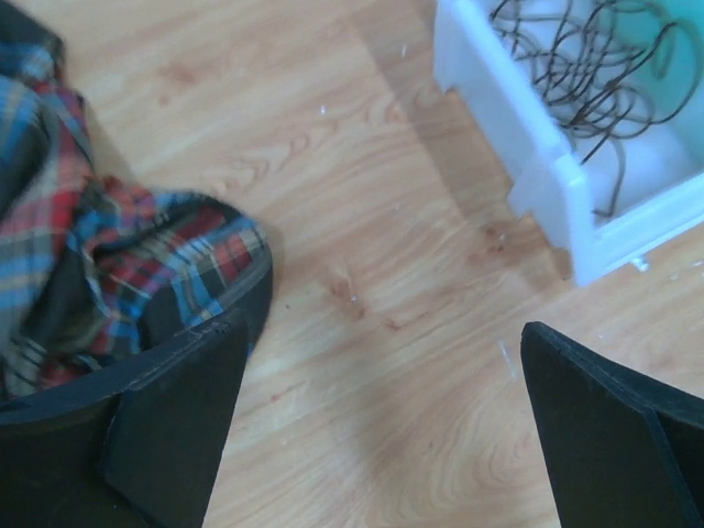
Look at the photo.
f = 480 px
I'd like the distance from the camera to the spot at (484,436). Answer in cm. 24.8 cm
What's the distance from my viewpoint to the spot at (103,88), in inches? 12.5 in
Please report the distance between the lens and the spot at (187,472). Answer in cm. 10.9 cm
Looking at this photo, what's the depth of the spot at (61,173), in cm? 24.8 cm
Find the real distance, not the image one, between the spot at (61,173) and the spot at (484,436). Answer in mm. 257 mm
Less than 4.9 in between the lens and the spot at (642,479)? yes
